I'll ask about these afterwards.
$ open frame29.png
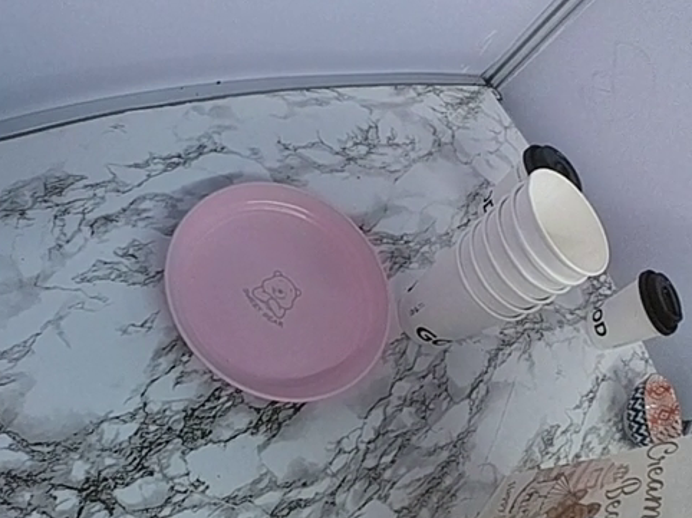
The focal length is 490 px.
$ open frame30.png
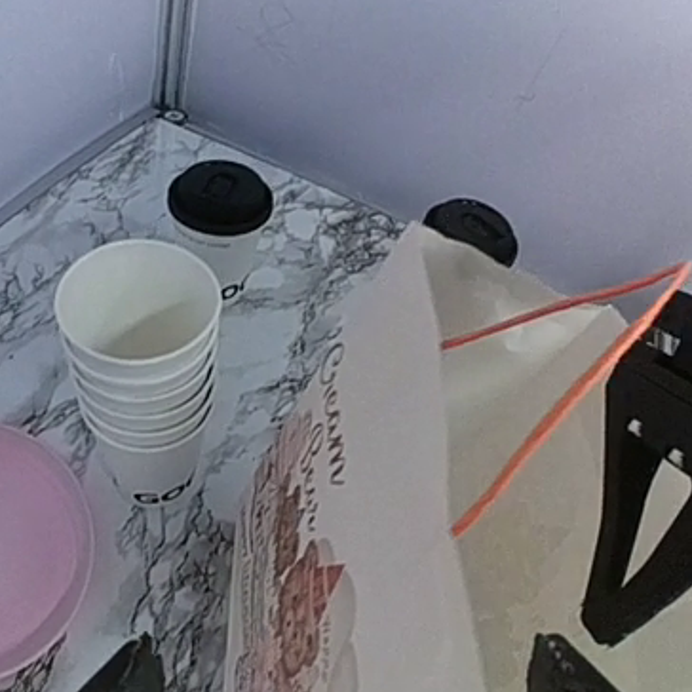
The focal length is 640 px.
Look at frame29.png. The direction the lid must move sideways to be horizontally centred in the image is left.
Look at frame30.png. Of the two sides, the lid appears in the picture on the left.
